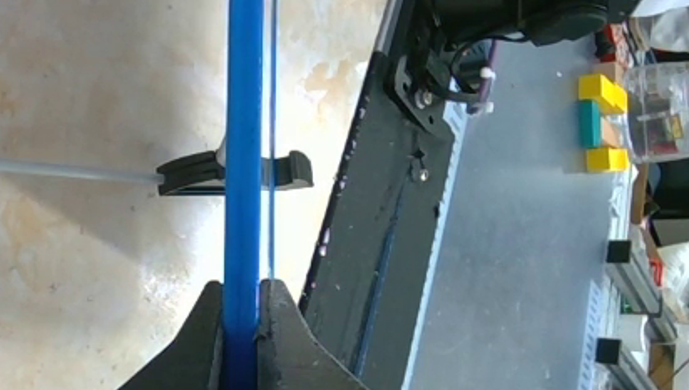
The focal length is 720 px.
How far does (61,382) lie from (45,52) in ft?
0.44

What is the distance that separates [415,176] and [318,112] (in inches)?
4.45

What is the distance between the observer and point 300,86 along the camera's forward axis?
1.392ft

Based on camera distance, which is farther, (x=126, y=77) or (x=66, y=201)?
(x=126, y=77)

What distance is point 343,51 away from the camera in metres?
0.47

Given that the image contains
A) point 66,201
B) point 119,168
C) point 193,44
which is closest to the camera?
point 66,201

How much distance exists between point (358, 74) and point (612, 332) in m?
0.58

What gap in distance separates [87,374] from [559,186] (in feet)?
1.98

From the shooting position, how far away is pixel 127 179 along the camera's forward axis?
31.0 cm

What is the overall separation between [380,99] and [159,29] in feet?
0.65

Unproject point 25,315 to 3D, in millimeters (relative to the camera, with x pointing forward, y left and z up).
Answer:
(265, 123, -47)

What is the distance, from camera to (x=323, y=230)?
0.44 meters

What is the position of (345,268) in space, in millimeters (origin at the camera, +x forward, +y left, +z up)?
(450, 1, -45)

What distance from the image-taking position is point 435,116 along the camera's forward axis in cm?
54.8

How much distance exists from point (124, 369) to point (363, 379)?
0.19 metres

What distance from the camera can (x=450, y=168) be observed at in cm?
57.5

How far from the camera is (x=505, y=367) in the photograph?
64.4 centimetres

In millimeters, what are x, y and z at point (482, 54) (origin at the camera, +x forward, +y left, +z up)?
(618, -111, 115)

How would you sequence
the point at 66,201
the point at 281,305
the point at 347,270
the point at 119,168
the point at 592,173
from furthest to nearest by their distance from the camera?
the point at 592,173 > the point at 347,270 > the point at 119,168 > the point at 66,201 > the point at 281,305

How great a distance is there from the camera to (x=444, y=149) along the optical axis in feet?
1.85

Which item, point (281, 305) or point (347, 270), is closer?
point (281, 305)

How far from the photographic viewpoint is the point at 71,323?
0.28m

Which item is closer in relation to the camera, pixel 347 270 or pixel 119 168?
pixel 119 168
